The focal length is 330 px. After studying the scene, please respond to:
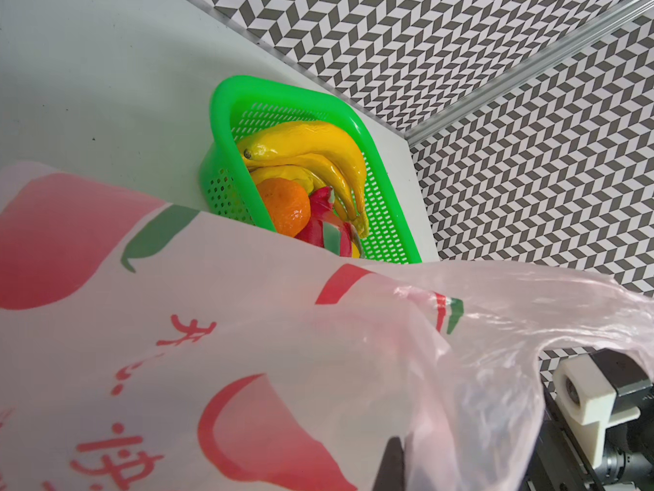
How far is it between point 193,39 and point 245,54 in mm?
78

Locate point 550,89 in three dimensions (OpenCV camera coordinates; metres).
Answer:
(0.512, -0.336, 0.680)

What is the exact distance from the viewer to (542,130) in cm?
69.1

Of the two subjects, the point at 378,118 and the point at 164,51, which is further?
the point at 378,118

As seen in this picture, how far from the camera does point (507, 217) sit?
743 mm

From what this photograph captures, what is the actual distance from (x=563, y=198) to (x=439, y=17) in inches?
17.42

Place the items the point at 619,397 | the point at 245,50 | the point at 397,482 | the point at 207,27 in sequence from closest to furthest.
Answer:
the point at 397,482
the point at 619,397
the point at 207,27
the point at 245,50

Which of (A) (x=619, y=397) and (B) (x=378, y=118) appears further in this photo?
(B) (x=378, y=118)

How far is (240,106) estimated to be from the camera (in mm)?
353

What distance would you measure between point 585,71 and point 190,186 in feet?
2.631

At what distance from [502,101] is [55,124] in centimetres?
81.3

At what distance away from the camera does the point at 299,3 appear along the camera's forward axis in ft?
1.687

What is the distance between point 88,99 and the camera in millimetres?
345

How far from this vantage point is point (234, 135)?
1.295 ft

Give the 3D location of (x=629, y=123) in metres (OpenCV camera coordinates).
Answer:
(0.626, -0.242, 0.581)

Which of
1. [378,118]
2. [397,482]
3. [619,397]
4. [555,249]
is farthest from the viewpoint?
[378,118]

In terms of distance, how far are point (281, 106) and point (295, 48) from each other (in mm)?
250

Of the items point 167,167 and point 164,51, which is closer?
point 167,167

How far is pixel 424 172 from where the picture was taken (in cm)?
89.3

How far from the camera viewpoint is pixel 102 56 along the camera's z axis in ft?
1.215

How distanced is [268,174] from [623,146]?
0.724 meters

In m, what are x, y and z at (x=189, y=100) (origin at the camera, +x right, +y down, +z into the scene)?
(-0.150, -0.153, 0.426)

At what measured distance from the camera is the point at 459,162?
825mm
